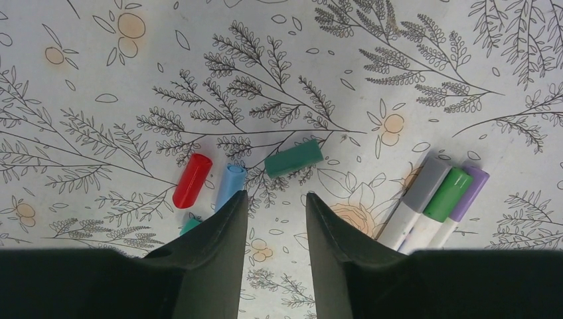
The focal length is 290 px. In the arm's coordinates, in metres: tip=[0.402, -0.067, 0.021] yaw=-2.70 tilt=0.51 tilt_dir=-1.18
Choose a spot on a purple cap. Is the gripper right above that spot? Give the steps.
Purple cap: pixel (479, 175)
Spot straight below the gripper: (278, 185)
Error right in the picture ≈ 0.108 m
Error up in the picture ≈ 0.010 m
Picture right, in the arm's axes = (cos(yaw), sin(yaw)) = (cos(-2.70), sin(-2.70)) = (-0.904, -0.427)
Picture up, in the arm's axes = (-sin(yaw), cos(yaw)) = (0.427, -0.904)
Move = error right × picture right + error up × picture up = 0.108 × (-0.904, -0.427) + 0.010 × (0.427, -0.904) = (-0.093, -0.055) m
Goal = tip + move = (0.402, -0.067) + (-0.093, -0.055) = (0.309, -0.122) m
Distance to move = √((-0.093)² + (-0.055)²) = 0.108 m
Lined up (within 0.02 m)? 0.108 ≥ 0.02, so no
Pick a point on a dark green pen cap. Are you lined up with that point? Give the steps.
Dark green pen cap: pixel (456, 183)
Spot straight below the gripper: (278, 185)
Error right in the picture ≈ 0.095 m
Error up in the picture ≈ 0.007 m
Picture right, in the arm's axes = (cos(yaw), sin(yaw)) = (cos(-2.70), sin(-2.70)) = (-0.904, -0.427)
Picture up, in the arm's axes = (-sin(yaw), cos(yaw)) = (0.427, -0.904)
Move = error right × picture right + error up × picture up = 0.095 × (-0.904, -0.427) + 0.007 × (0.427, -0.904) = (-0.083, -0.047) m
Goal = tip + move = (0.402, -0.067) + (-0.083, -0.047) = (0.319, -0.114) m
Distance to move = √((-0.083)² + (-0.047)²) = 0.095 m
Lined up (within 0.02 m)? 0.095 ≥ 0.02, so no
